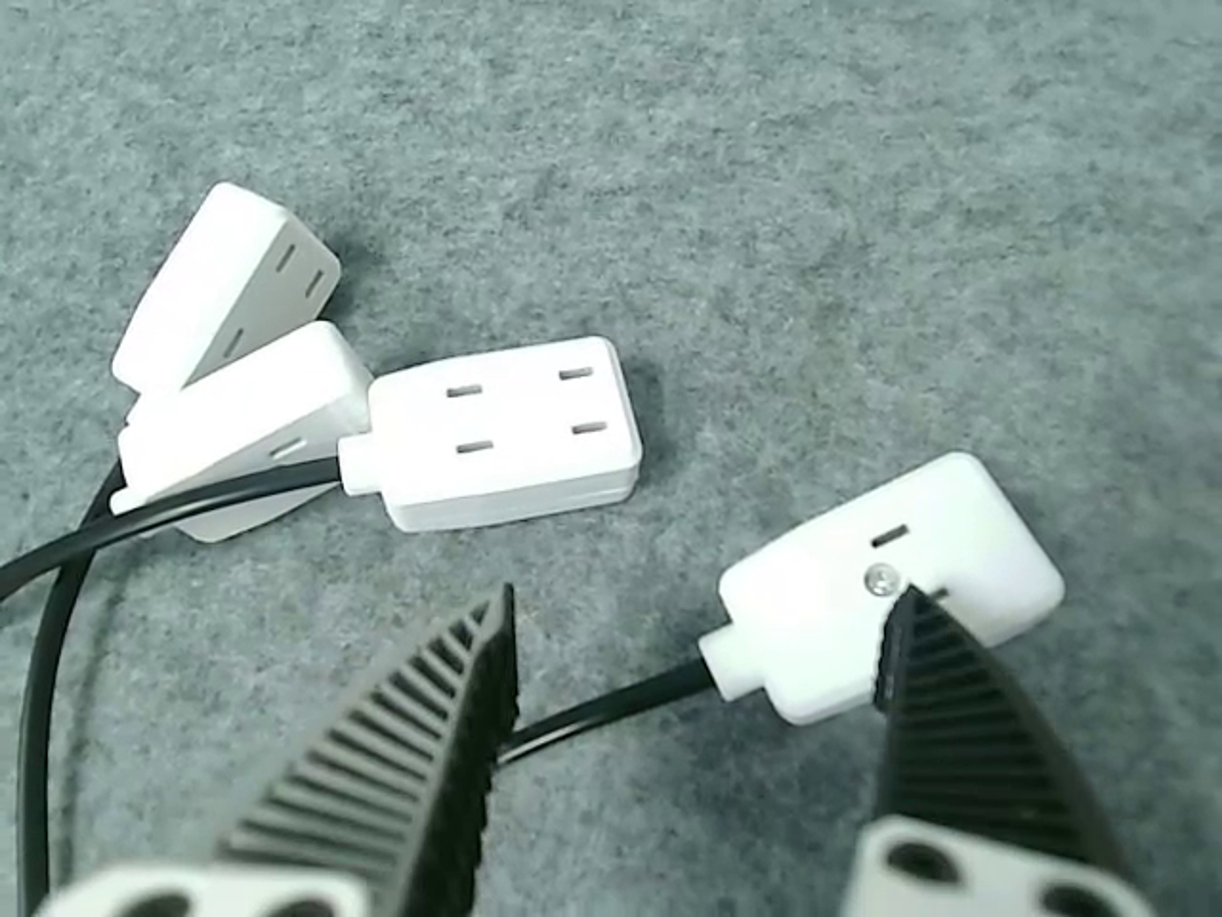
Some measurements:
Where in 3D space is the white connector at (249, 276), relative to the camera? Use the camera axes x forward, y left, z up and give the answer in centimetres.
(18.8, 7.8, 4.0)
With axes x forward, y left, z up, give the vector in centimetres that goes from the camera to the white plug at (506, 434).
(16.7, 2.0, 0.5)
